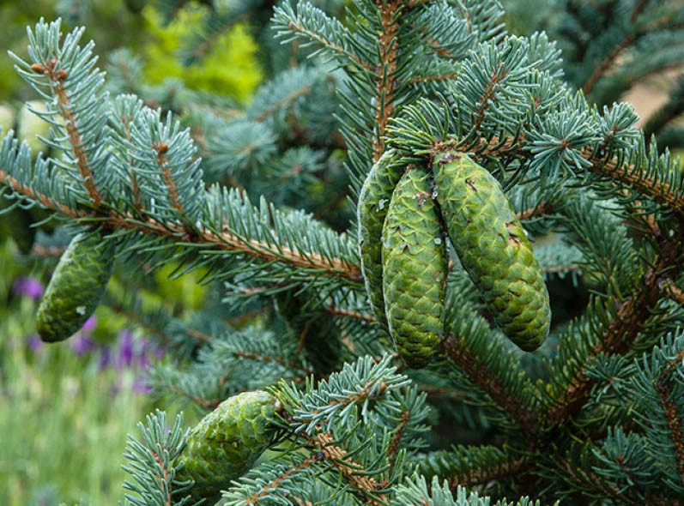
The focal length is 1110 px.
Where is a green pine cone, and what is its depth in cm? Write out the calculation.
Location: (414, 269)
Endpoints: (411, 170), (416, 367)
Span in pixels = √((416 - 411)² + (367 - 170)²) = 197 px
True span ≈ 8.0 cm
Depth = focal length × true span / span in pixels = 1110 × 8.0 / 197 = 45.1 cm
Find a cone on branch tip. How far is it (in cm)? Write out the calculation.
Location: (75, 286)
Endpoints: (46, 341), (101, 237)
Span in pixels = √((101 - 46)² + (341 - 237)²) = 118 px
True span ≈ 6.0 cm
Depth = focal length × true span / span in pixels = 1110 × 6.0 / 118 = 56.4 cm
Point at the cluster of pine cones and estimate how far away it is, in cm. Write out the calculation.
Location: (423, 243)
Endpoints: (372, 169), (531, 349)
Span in pixels = √((531 - 372)² + (349 - 169)²) = 240 px
True span ≈ 9.7 cm
Depth = focal length × true span / span in pixels = 1110 × 9.7 / 240 = 44.9 cm
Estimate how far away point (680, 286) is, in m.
0.528
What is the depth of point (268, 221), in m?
0.588
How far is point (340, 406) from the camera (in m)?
0.453
